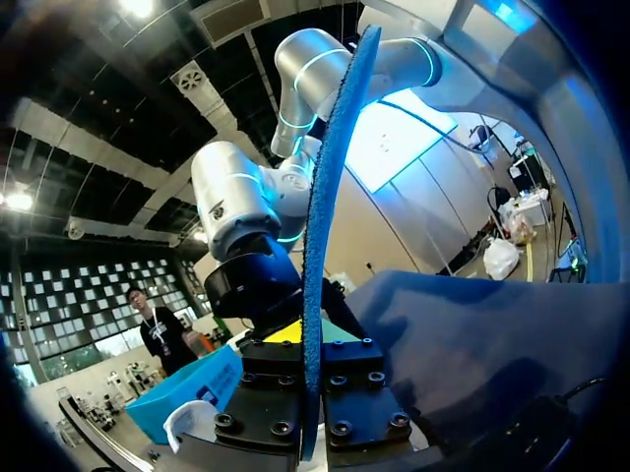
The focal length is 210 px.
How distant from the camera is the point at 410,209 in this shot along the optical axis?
1.977 meters

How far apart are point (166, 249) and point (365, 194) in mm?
7826

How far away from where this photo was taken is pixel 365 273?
2.033 meters

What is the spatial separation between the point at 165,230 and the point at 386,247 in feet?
24.310

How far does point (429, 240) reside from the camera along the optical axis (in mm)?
1950

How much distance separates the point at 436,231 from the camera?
1980 millimetres

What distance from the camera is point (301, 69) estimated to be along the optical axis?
253 millimetres

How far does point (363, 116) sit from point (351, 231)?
3.736 feet

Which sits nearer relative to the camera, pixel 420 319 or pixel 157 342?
pixel 420 319

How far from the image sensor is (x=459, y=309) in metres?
0.273

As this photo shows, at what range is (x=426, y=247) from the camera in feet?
6.415

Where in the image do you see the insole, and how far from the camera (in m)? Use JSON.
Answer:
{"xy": [320, 227], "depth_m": 0.063}

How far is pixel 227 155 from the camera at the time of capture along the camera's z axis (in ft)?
0.885

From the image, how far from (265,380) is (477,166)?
9.624 feet

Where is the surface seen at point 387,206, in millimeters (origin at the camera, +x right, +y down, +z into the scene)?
(753, -356, 2008)

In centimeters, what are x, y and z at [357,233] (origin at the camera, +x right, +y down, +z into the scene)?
(44.6, -7.4, 205.8)

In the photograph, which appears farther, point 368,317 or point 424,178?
point 424,178

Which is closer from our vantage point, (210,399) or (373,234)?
(210,399)
